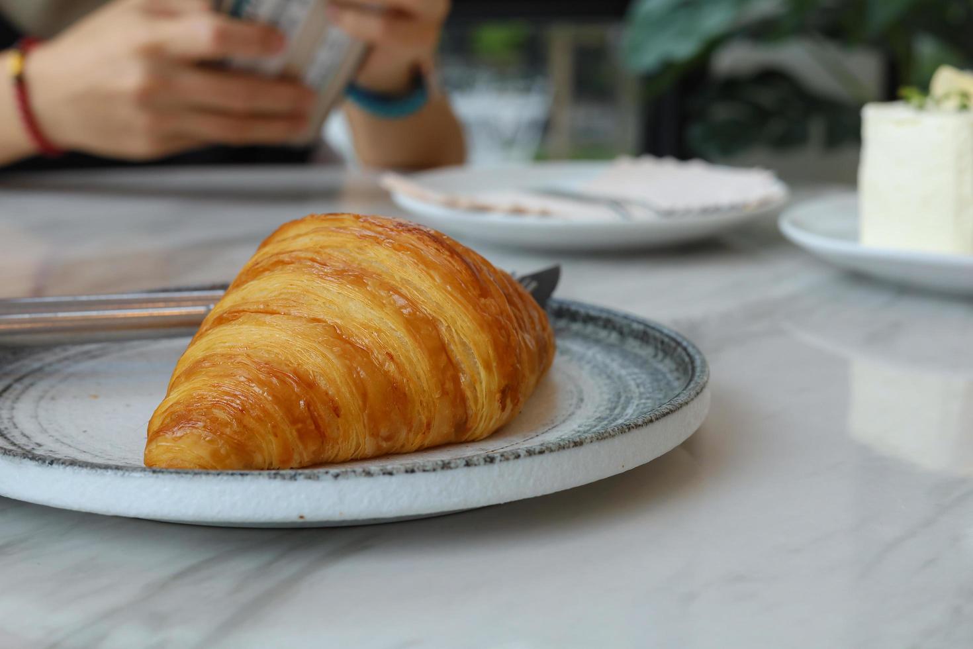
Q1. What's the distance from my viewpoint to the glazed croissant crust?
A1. Seen from the camera, the glazed croissant crust lies at a depth of 45.6 cm.

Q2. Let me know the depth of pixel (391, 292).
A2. The depth of pixel (391, 292) is 46.4 cm.

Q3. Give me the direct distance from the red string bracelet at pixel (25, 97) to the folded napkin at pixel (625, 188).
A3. In the real scene, the red string bracelet at pixel (25, 97) and the folded napkin at pixel (625, 188) are separated by 36.4 cm, point to point.

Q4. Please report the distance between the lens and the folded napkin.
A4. The z-distance from the camera to the folded napkin is 75.3 cm.

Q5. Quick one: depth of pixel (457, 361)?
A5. From the viewpoint of this photo, pixel (457, 361) is 46.5 cm away.

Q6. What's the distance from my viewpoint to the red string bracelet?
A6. Looking through the camera, the red string bracelet is about 88.9 cm away.

